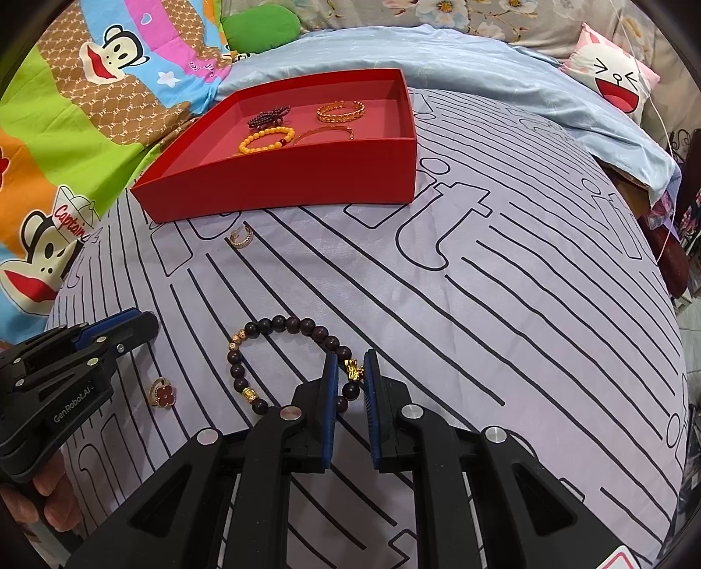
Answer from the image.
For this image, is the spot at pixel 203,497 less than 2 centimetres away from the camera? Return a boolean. False
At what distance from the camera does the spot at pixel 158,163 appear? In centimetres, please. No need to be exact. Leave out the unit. 19
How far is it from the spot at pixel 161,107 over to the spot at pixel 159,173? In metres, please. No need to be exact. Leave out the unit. 0.37
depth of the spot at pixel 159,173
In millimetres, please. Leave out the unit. 197
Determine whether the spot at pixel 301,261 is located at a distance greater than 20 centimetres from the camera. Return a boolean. False
